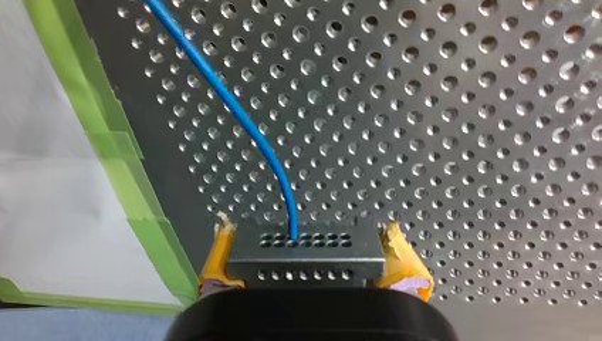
distance from camera to pixel <250, 91>?
(1) 280 mm (2) 494 mm
1
Compared with pixel <564, 81>, is pixel <71, 141> farther from the camera?
(1) No (2) Yes
2
Does pixel <183, 230> sit beyond the 200 mm mark from the camera?
(1) No (2) Yes
2
Estimate depth: pixel <290, 313>.
(1) 86 mm (2) 42 mm (3) 60 mm
1
Could you figure out which of pixel <500, 233> and pixel <20, 318> is farther away?
(1) pixel <20, 318> (2) pixel <500, 233>
1
If I drew a straight line from pixel <183, 230> to pixel <290, 313>, how long would it be?
(1) 206 mm (2) 483 mm (3) 316 mm (4) 135 mm
3
